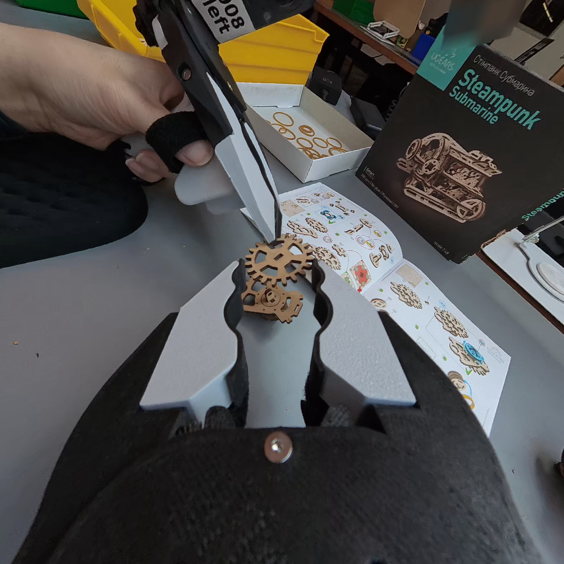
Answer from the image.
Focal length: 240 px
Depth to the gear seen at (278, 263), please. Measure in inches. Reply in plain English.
The depth of the gear seen at (278, 263) is 5.8 inches.
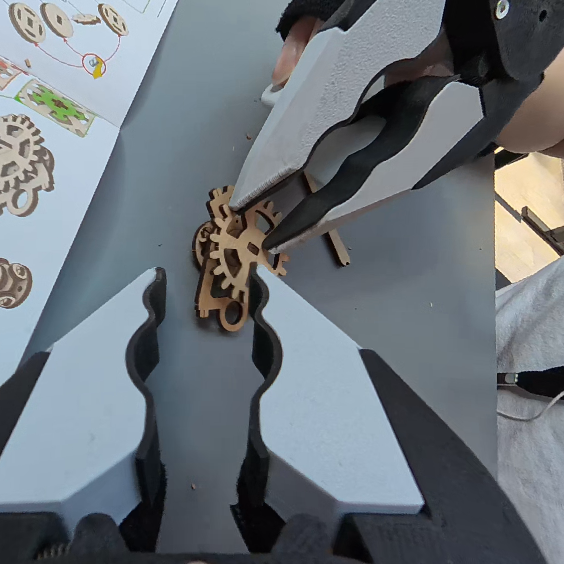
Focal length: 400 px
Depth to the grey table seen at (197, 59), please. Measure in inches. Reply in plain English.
The depth of the grey table seen at (197, 59) is 8.4 inches.
